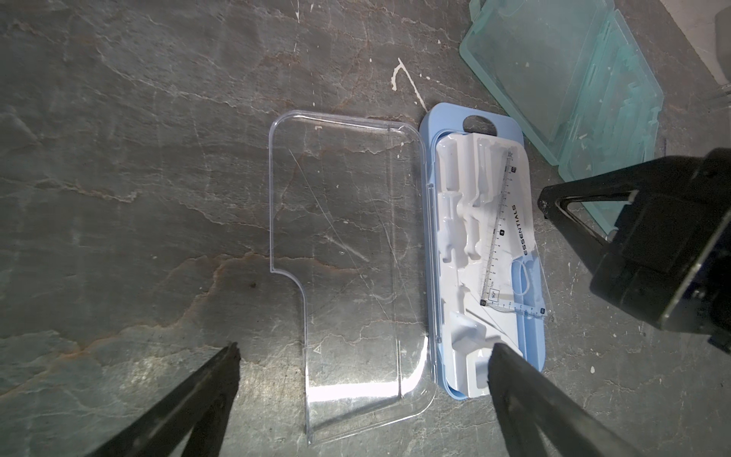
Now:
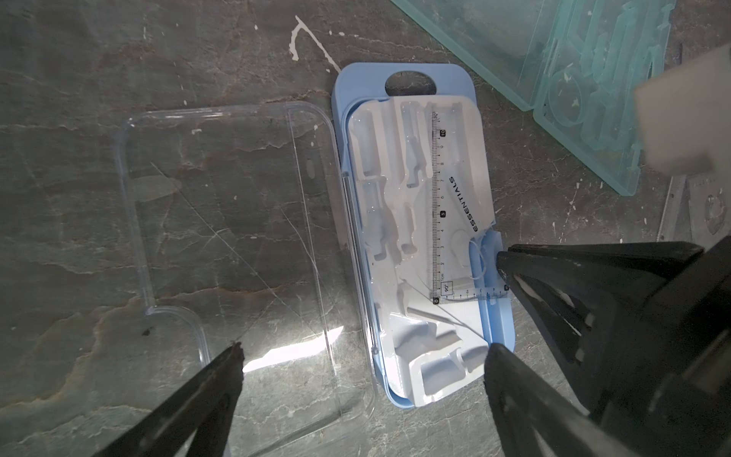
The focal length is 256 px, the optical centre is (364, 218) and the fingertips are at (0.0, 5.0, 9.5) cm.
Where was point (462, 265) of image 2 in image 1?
[506, 282]
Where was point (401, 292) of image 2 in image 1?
[462, 293]
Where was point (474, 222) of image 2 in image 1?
[521, 246]
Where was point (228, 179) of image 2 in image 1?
[335, 170]
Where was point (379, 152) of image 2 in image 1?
[459, 174]
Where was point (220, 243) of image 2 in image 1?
[322, 221]
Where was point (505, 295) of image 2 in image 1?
[540, 317]
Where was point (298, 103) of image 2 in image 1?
[395, 123]
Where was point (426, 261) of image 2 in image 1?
[480, 270]
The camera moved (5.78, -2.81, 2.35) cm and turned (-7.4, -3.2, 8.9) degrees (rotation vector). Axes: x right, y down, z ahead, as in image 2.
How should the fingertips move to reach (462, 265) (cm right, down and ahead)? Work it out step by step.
Same point in image 1: (506, 282)
Lens distortion: small
With the camera's turn undone = (506, 282) rotated by (7.4, 3.2, -8.9) degrees = (528, 225)
Parallax in x = 528 - 462 = 66 px
Pixels from centre = 528 - 364 = 164 px
Depth = (focal length · move right - pixels from centre · move ahead) / parallax = (256 · 5.78 - 164 · 2.35) / 66 = (1479.68 - 385.4) / 66 = 1094.28 / 66 = 16.6 cm
Right of the camera ≈ 6.4 cm
Down from the camera ≈ 2.8 cm
From the fingertips = (right, down, depth) - fingertips = (6.4, 2.8, 16.6) - (0.0, 5.0, 9.5) = (6.4, -2.2, 7.1) cm
Is that point where the fingertips would close? no
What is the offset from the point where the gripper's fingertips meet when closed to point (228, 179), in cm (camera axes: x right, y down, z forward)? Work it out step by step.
Same point in image 1: (335, 170)
Lens distortion: small
With the camera's turn undone = (335, 170) rotated by (7.4, 3.2, -8.9) degrees = (339, 139)
Parallax in x = 339 - 228 = 111 px
Pixels from centre = 339 - 364 = -25 px
Depth = (focal length · move right - pixels from centre · move ahead) / parallax = (256 · 5.78 - (-25) · 2.35) / 111 = (1479.68 - (-58.75)) / 111 = 1538.43 / 111 = 13.9 cm
Right of the camera = (x - centre x) · depth / focal length = (228 - 364) · 13.9 / 256 = -7.4 cm
Down from the camera = (y - centre y) · depth / focal length = (179 - 218) · 13.9 / 256 = -2.1 cm
From the fingertips = (right, down, depth) - fingertips = (-7.4, -2.1, 13.9) - (0.0, 5.0, 9.5) = (-7.4, -7.1, 4.4) cm
Is that point where the fingertips would close? no
